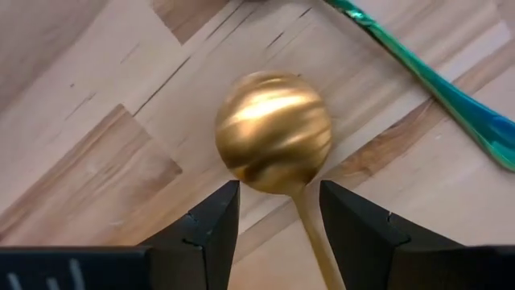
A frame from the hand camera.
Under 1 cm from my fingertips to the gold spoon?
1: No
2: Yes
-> 1
